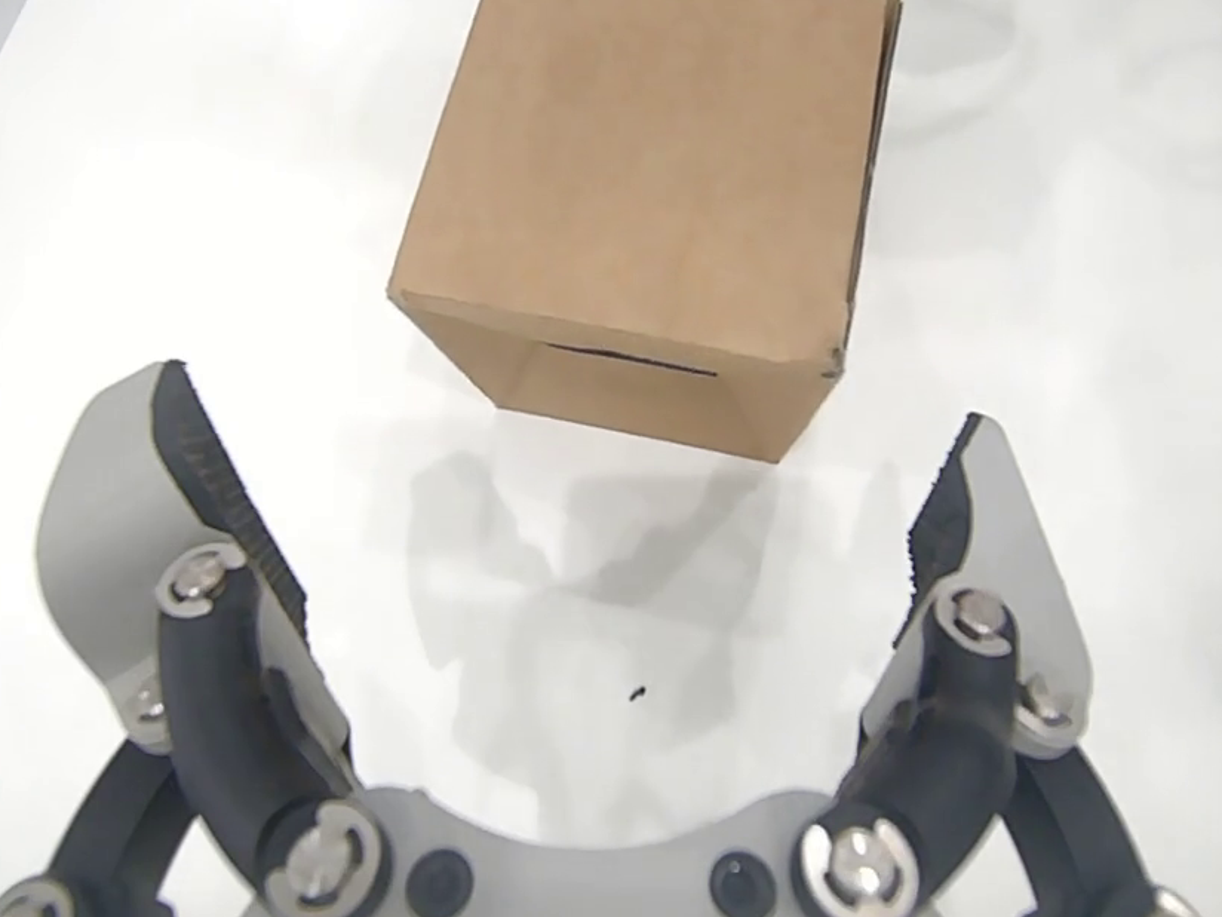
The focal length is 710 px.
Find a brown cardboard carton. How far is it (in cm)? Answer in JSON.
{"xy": [638, 212], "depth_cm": 12.7}
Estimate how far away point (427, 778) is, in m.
0.176
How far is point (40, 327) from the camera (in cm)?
22.8
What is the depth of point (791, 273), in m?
0.121
